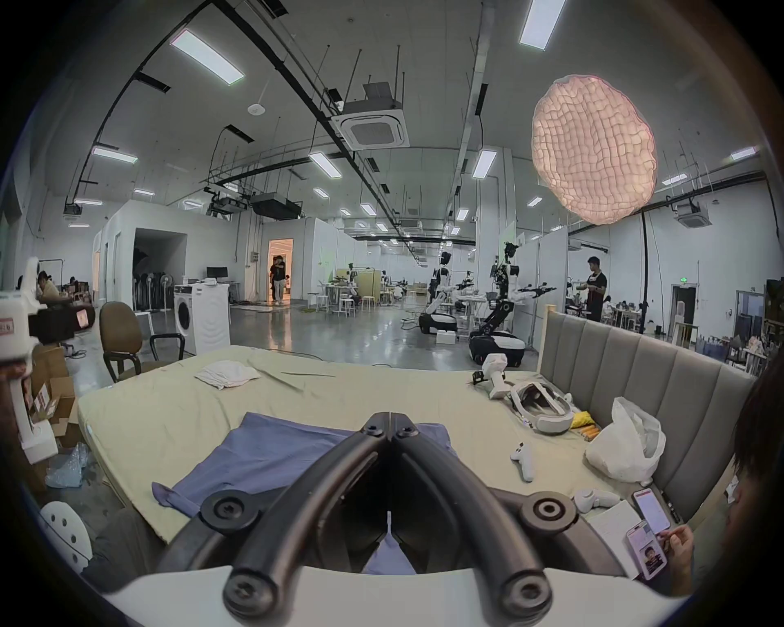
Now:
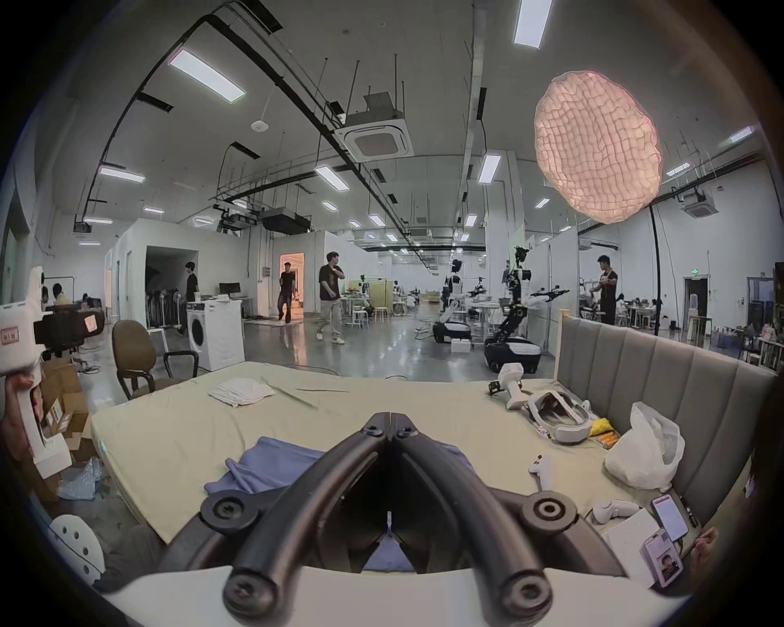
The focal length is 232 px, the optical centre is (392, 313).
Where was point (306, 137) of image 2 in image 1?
[302, 123]
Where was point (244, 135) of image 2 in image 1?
[240, 118]
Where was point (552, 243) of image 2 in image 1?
[542, 241]
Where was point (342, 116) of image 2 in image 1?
[340, 104]
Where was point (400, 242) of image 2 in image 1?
[390, 232]
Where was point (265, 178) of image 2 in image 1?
[258, 163]
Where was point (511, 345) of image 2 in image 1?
[496, 339]
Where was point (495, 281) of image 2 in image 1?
[483, 275]
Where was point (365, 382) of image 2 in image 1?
[350, 367]
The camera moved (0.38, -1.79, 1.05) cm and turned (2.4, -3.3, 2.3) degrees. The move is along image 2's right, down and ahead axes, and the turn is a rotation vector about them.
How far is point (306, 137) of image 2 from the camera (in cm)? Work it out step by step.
In image 1: (302, 123)
Lens distortion: too large to triangulate
Depth by eye ≈ 468.1 cm
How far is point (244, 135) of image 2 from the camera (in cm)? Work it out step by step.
In image 1: (240, 118)
Lens distortion: too large to triangulate
Depth by eye ≈ 403.1 cm
